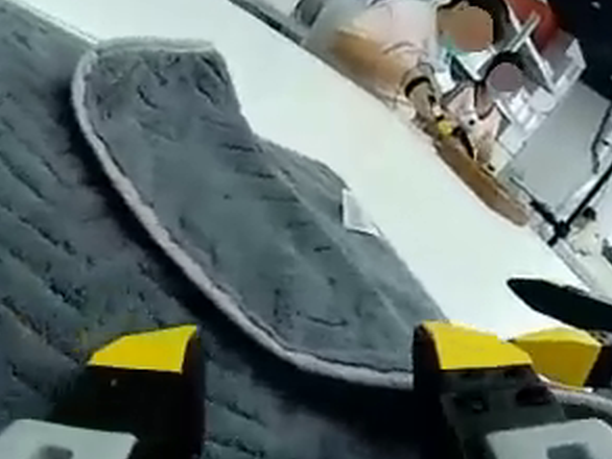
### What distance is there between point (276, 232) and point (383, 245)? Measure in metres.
0.143 metres.

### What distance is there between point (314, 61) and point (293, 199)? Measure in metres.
0.823 metres.

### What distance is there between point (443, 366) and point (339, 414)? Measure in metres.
0.070 metres.

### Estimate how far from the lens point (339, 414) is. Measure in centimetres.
15.3 centimetres.

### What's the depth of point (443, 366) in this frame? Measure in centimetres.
9.6 centimetres.

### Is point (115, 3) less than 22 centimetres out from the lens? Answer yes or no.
No.

